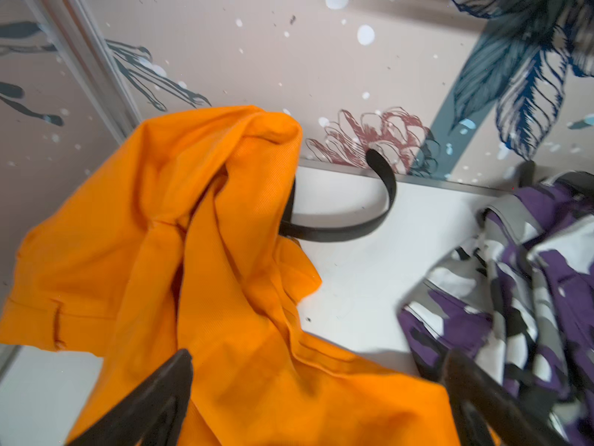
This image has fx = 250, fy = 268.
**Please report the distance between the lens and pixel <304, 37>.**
About 0.350 metres.

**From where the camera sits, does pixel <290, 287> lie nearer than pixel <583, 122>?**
Yes.

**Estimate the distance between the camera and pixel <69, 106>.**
About 0.396 metres.

